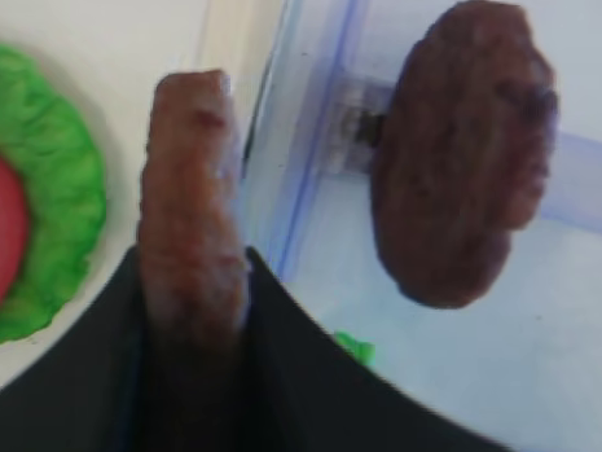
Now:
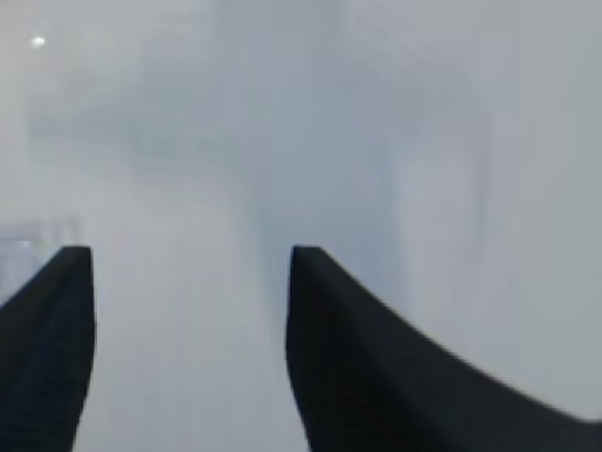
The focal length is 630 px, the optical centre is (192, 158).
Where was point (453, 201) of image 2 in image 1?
out of view
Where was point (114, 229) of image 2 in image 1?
out of view
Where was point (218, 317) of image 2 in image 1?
out of view
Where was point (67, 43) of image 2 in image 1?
out of view
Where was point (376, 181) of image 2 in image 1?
out of view
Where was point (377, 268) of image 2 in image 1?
out of view
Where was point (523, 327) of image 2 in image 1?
out of view
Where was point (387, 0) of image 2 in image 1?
out of view
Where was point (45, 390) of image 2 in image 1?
on the gripper
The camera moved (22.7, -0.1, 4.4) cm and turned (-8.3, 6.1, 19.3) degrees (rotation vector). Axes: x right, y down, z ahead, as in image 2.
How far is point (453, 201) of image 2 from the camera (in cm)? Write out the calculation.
Match in image 1: out of view, so can't triangulate
Estimated depth ~ 26.7 cm
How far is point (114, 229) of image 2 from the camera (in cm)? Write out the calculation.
Match in image 1: out of view, so can't triangulate
Estimated depth ~ 24.6 cm
